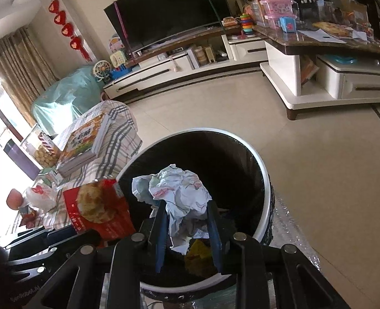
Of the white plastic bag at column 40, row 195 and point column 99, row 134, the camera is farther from point column 99, row 134.
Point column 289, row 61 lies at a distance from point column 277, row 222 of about 31.4in.
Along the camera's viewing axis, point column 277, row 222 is 14.5in out.
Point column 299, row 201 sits 21.6in from the camera.
